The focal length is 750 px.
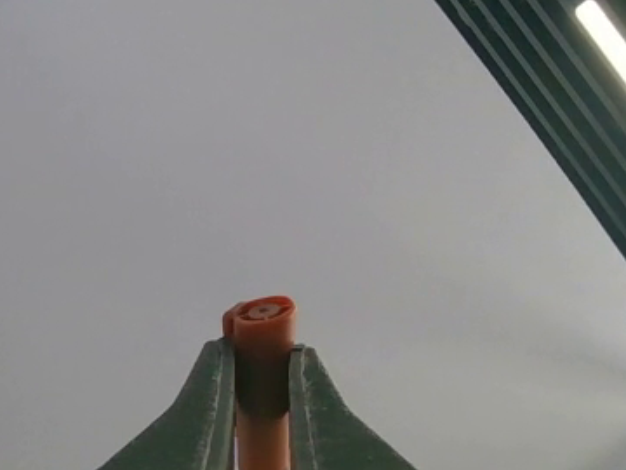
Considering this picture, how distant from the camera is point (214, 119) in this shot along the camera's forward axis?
878mm

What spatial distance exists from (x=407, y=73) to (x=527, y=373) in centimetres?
38.4

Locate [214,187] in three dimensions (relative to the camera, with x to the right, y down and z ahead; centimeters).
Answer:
(-11.6, -5.5, 87.4)

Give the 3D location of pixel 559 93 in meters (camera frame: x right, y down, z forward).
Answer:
(0.876, -0.506, 2.732)

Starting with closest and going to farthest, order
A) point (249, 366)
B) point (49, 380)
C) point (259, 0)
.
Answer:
point (249, 366)
point (49, 380)
point (259, 0)

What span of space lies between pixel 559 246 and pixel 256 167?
0.373 metres

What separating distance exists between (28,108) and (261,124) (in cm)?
27.1

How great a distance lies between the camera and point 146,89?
0.872 metres

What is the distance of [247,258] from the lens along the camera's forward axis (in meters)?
0.872

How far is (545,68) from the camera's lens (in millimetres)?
2701

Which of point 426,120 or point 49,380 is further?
point 426,120

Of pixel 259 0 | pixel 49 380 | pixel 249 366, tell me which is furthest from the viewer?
pixel 259 0

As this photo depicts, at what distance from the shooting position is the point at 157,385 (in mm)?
851

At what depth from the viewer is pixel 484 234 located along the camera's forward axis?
2.951ft

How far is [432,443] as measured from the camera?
0.883 meters

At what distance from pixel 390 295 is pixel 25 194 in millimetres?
441

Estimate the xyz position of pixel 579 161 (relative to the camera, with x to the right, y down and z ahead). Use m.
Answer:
(0.990, -0.274, 2.840)

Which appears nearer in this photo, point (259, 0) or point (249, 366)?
point (249, 366)

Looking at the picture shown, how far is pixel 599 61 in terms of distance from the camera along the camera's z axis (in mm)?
2525

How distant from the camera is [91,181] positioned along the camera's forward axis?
33.80 inches

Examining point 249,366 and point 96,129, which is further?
point 96,129

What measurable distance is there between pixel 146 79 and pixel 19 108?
5.92 inches

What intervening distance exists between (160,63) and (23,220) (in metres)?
0.242
